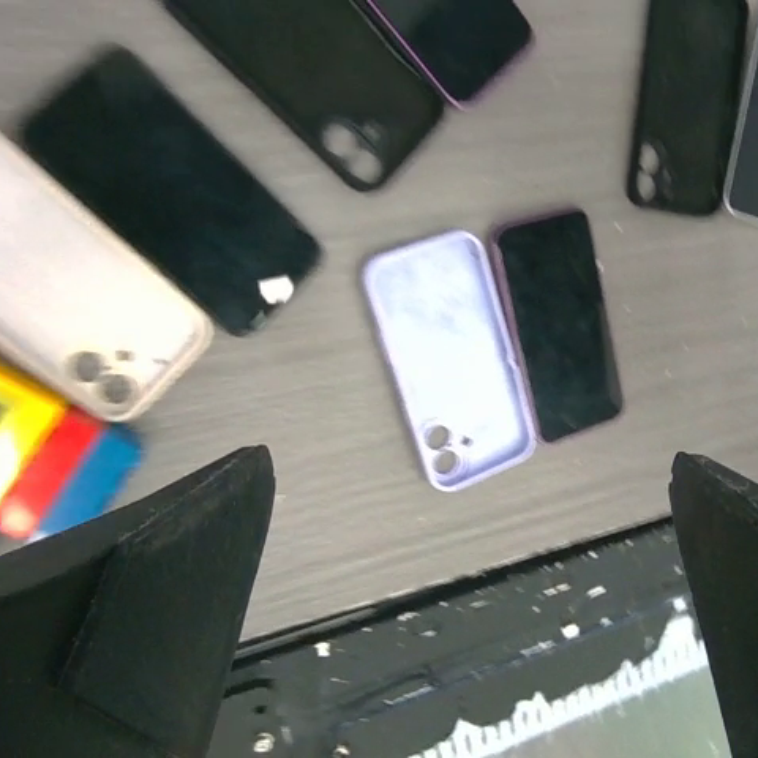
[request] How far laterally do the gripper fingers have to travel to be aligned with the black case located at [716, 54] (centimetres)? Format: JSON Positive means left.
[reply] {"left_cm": -16}
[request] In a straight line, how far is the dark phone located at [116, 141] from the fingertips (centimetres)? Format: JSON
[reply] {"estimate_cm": 29}
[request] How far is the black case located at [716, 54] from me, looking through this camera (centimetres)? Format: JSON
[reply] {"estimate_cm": 46}
